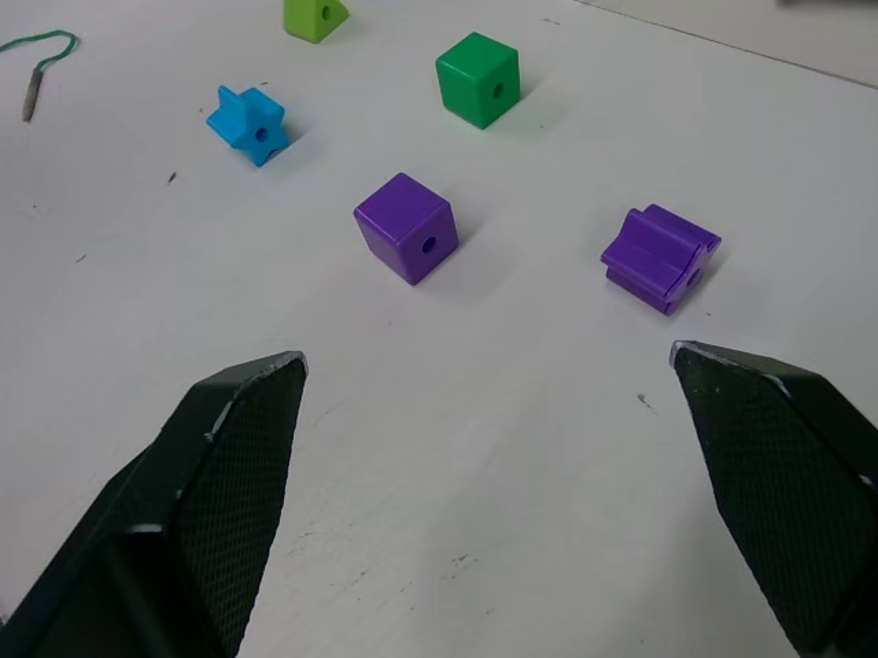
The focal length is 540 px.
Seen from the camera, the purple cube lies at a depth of 202 mm.
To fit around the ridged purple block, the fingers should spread 32 mm.
